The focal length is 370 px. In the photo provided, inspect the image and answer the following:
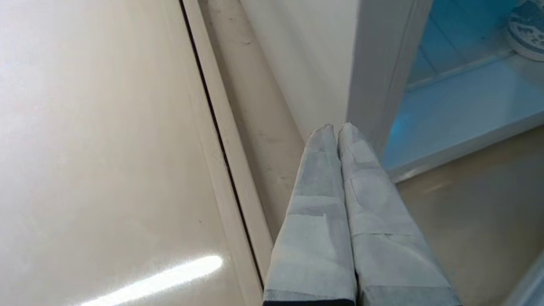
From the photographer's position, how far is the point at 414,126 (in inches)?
11.66

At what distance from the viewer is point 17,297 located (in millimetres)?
322

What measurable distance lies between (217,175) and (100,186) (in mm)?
117

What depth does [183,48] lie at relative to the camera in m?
0.43

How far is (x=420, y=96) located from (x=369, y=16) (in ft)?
0.66

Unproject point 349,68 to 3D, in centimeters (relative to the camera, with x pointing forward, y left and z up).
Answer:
(15.1, -3.2, 3.4)

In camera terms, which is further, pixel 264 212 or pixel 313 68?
pixel 264 212

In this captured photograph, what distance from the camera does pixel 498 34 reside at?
0.32 m

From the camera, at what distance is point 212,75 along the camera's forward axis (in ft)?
1.28

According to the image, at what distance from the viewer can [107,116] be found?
40.5 centimetres

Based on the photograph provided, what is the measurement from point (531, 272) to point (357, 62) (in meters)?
0.26

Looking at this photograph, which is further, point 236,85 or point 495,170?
point 236,85

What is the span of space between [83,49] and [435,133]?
40.0 centimetres

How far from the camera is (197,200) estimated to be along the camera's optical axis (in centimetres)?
34.6

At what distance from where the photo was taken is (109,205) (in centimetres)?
35.3

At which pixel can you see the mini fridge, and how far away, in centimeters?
(304, 32), 20.2 centimeters

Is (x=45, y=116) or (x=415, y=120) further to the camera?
(x=45, y=116)

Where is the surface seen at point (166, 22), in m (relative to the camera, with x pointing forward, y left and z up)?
(0.464, 0.126, 0.157)
